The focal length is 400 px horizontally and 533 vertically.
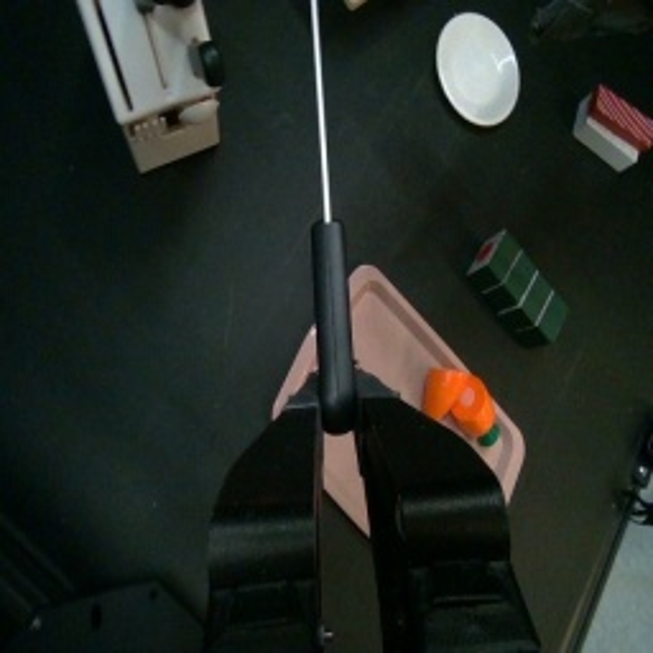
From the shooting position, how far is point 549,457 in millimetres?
367

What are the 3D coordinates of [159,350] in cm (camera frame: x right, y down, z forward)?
(-13.6, 1.3, 32.3)

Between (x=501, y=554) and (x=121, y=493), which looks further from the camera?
(x=121, y=493)

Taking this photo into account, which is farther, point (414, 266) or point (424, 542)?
point (414, 266)

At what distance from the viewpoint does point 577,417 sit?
1.234ft

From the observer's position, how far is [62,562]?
298 millimetres

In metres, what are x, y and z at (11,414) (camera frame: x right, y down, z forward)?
(-0.241, 0.049, 0.302)

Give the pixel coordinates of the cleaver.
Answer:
[325, 281]

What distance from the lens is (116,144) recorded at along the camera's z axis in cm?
33.3

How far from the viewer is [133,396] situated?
0.317 metres

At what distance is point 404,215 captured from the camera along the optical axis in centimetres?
36.8

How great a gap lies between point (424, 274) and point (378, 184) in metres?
0.075

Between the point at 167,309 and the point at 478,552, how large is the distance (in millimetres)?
303

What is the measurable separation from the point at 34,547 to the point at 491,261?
39.9 cm

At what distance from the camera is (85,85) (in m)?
0.334

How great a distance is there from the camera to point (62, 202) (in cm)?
32.2

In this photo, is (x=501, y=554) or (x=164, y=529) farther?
(x=164, y=529)
